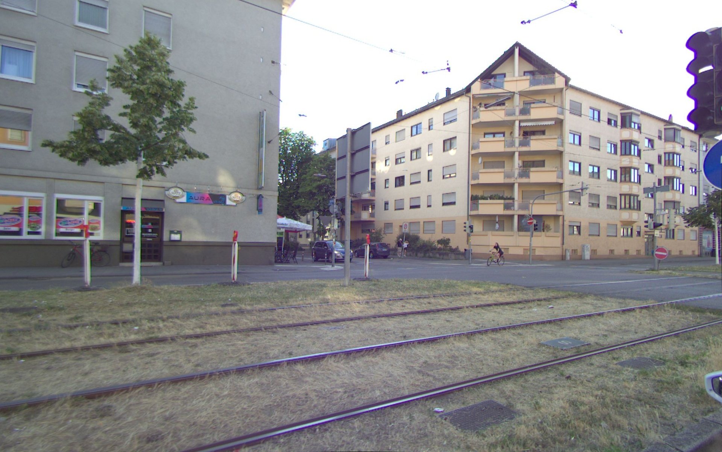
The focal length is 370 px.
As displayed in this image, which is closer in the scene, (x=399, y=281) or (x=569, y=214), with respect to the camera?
(x=399, y=281)

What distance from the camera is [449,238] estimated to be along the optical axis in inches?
1500

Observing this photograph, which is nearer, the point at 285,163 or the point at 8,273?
the point at 8,273

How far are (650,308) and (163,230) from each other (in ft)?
61.2

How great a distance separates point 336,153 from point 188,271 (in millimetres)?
7366

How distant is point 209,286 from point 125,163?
1189 cm

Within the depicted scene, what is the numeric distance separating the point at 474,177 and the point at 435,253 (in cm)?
767

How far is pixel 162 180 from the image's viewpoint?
17.8m

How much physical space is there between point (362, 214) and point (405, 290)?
41.2 meters

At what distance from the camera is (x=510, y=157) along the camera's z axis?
3502cm

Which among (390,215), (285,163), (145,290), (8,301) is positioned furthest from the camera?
(285,163)

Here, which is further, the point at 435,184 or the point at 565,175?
the point at 435,184

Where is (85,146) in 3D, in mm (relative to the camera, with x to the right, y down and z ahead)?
(-5369, -1524, 7158)

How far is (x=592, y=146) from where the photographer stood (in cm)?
3734

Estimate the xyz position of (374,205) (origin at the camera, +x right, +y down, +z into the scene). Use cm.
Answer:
(143, -303, 5024)

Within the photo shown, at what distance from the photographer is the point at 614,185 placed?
3927 cm

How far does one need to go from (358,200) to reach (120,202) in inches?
1532

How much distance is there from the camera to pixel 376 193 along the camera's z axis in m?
49.9

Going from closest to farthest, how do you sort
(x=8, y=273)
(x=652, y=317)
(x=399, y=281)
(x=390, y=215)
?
(x=652, y=317) → (x=399, y=281) → (x=8, y=273) → (x=390, y=215)

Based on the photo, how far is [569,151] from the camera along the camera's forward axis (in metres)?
35.2

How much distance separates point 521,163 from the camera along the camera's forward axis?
111ft

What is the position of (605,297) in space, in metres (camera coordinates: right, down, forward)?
(6.03, 1.64, 9.22)

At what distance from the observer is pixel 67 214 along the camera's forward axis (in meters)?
16.0
